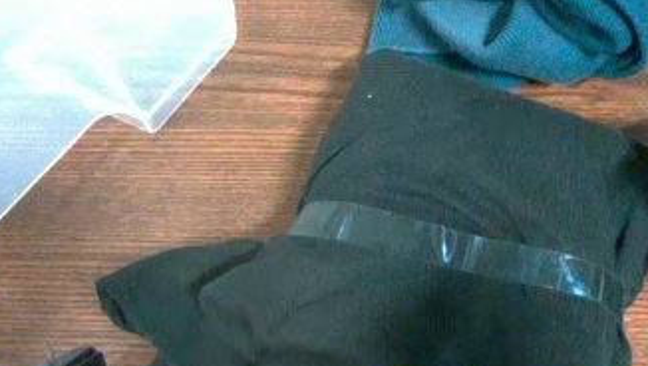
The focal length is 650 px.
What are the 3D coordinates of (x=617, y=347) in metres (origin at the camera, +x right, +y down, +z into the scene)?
(0.084, 0.047, 0.177)

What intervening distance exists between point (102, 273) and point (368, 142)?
0.101 m

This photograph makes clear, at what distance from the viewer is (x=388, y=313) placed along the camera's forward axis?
179 millimetres

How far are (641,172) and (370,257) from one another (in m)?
0.099

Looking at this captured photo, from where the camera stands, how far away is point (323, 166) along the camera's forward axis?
0.676ft

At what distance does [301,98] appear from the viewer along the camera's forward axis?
0.860 ft

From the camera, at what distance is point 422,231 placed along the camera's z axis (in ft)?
0.626

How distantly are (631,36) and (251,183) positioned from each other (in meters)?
0.149

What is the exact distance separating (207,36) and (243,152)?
0.185 feet

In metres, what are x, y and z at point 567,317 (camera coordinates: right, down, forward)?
(0.068, 0.038, 0.175)

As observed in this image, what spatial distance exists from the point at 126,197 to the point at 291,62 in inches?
3.31

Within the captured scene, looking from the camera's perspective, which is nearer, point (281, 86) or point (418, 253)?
point (418, 253)

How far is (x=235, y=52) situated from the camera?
279 mm

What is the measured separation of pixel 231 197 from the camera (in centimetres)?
24.1

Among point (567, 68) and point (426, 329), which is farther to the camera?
point (567, 68)

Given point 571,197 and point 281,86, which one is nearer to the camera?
point 571,197

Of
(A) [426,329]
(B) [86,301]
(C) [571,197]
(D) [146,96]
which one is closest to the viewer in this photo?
(A) [426,329]

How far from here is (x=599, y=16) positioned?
0.214 metres

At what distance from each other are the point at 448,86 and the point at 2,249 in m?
0.163

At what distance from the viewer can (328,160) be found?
0.207m

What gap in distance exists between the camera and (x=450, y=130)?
0.688ft

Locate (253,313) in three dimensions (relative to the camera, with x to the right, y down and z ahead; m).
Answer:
(-0.018, 0.035, 0.182)

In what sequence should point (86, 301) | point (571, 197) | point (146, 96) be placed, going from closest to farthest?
1. point (571, 197)
2. point (86, 301)
3. point (146, 96)
